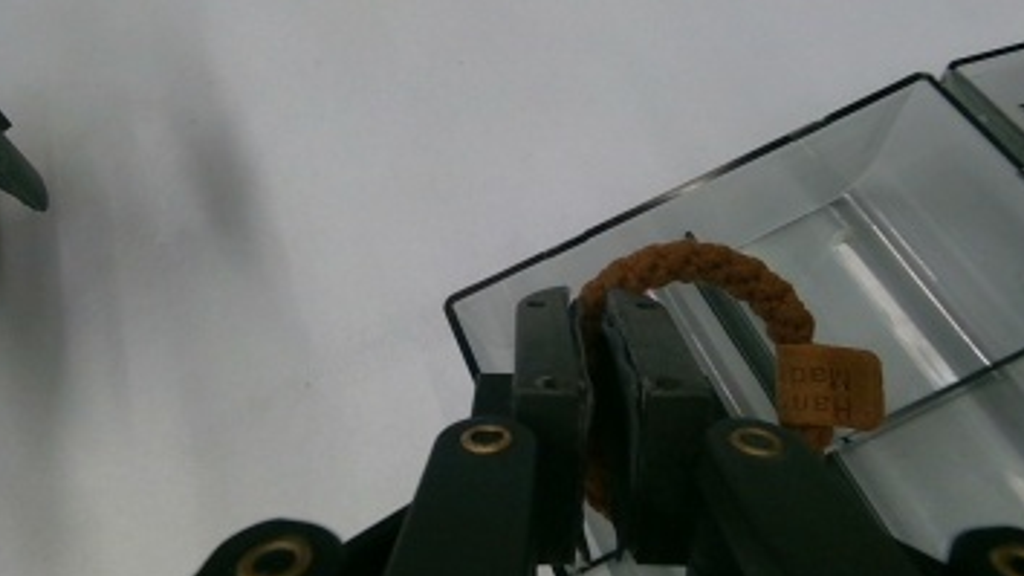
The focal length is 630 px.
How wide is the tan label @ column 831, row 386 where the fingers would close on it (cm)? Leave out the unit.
1.3
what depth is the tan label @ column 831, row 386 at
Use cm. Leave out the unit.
8.5
